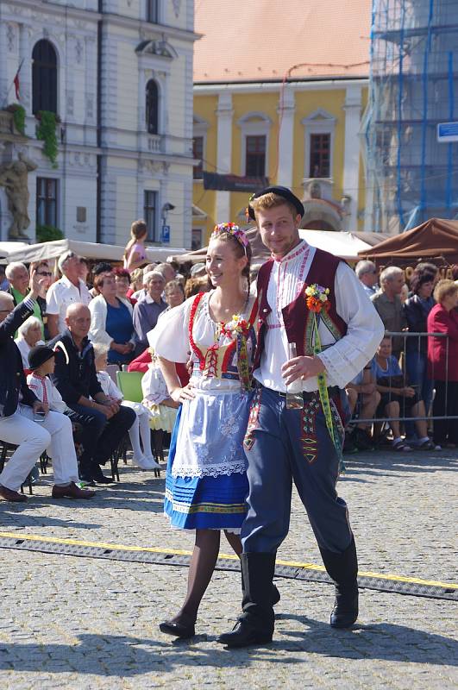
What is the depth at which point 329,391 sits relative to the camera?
5.62 meters

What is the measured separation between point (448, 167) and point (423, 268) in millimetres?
21389

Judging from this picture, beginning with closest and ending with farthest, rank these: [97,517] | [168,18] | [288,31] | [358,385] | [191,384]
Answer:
1. [191,384]
2. [97,517]
3. [358,385]
4. [168,18]
5. [288,31]

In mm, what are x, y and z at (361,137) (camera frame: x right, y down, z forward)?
(3866, -6038, 38312)

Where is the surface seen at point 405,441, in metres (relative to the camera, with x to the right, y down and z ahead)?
(1.84, 1.00, 13.70)

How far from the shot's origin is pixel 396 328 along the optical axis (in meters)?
13.8

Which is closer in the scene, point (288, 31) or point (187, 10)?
point (187, 10)

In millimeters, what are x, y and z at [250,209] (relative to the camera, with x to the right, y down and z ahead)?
(95, -600, 5816)

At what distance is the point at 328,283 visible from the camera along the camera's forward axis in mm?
5570

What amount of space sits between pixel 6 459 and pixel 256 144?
4705 centimetres

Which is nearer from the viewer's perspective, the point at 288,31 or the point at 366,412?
the point at 366,412

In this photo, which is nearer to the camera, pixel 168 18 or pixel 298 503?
pixel 298 503

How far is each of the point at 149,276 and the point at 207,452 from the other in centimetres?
735

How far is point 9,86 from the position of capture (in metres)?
43.3

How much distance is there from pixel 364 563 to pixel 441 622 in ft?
4.46

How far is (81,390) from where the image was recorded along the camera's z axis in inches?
421

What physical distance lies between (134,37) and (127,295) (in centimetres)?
3497

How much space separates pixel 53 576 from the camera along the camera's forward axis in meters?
6.82

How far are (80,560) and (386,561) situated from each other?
169 cm

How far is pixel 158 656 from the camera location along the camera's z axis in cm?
532

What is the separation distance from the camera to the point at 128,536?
8.02 metres

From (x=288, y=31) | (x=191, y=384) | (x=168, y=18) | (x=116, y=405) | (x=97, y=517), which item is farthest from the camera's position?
(x=288, y=31)

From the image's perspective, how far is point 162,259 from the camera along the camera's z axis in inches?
974
